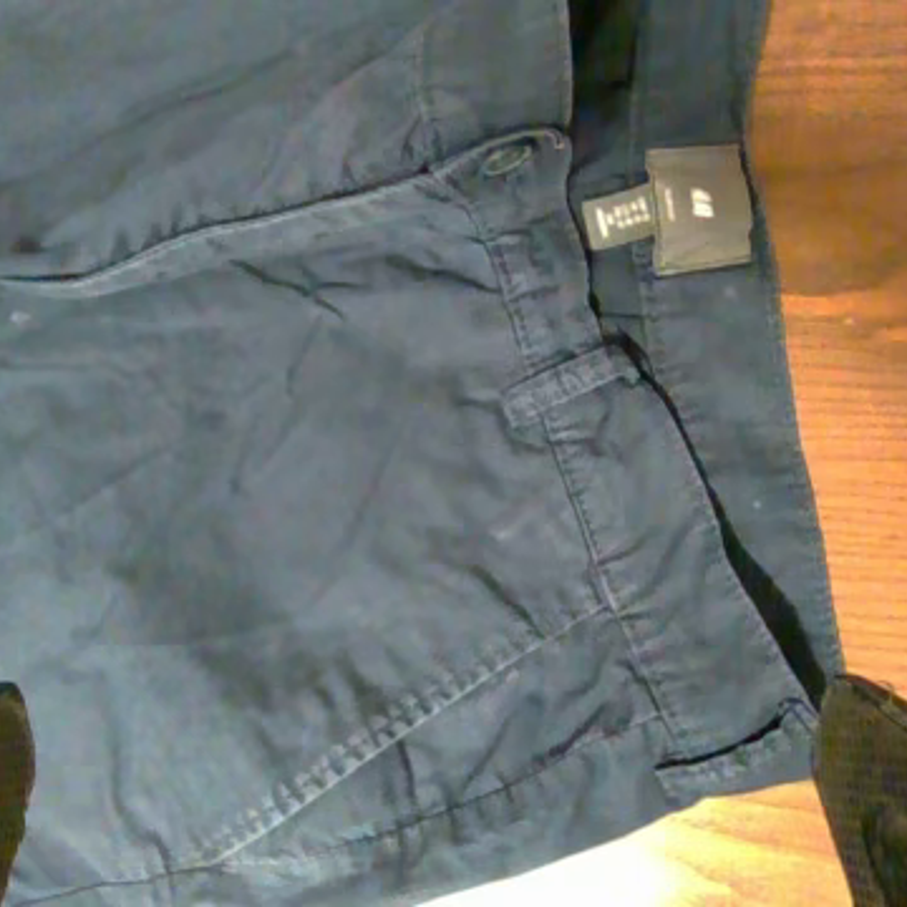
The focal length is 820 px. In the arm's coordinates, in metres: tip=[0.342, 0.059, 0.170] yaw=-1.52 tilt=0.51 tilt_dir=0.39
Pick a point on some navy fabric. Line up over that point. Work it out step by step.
Navy fabric: pixel (185, 424)
Where the gripper would land: (516, 583)
Error right in the image ≈ -0.120 m
Error up in the image ≈ 0.053 m
Image right, in the arm's axes = (cos(yaw), sin(yaw)) = (cos(-1.52), sin(-1.52)) = (0.051, -0.999)
Image up, in the arm's axes = (-sin(yaw), cos(yaw)) = (0.999, 0.051)
Move = error right · image right + error up · image up = -0.120 · (0.051, -0.999) + 0.053 · (0.999, 0.051) = (0.047, 0.123) m
Target = tip + move = (0.342, 0.059) + (0.047, 0.123) = (0.389, 0.182) m
Length of the move = √(0.047² + 0.123²) = 0.132 m
Lined up already (within 0.02 m)? 0.132 ≥ 0.02, so no
